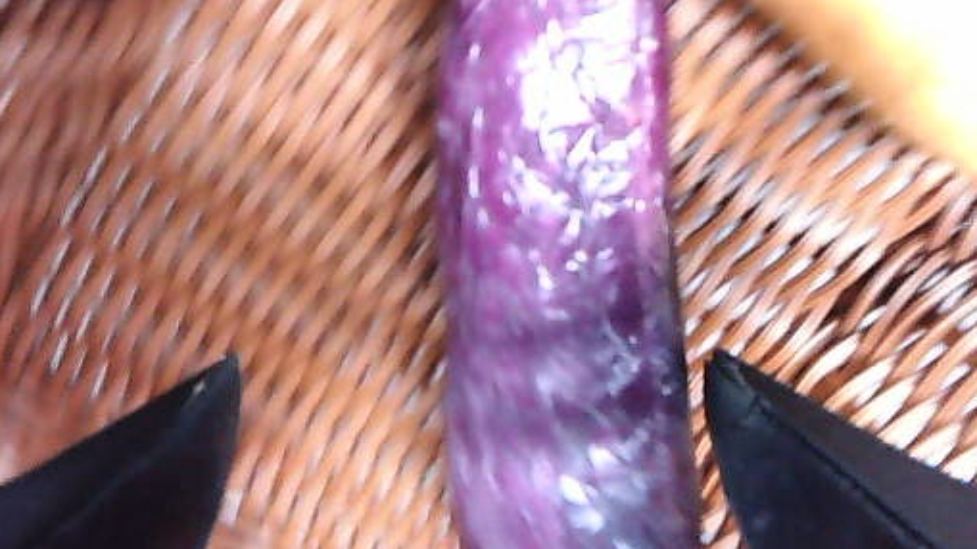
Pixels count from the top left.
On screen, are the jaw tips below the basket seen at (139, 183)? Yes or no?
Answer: Yes.
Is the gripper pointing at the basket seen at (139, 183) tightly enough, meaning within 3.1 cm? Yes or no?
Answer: No.
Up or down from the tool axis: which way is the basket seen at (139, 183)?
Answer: In the tool frame, the vertical direction toward the basket seen at (139, 183) is up.
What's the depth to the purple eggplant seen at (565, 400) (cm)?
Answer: The camera is 10.0 cm from the purple eggplant seen at (565, 400).
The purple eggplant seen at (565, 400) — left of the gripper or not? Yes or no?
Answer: No.
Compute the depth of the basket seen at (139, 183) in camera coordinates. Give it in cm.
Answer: That's 14.2 cm.
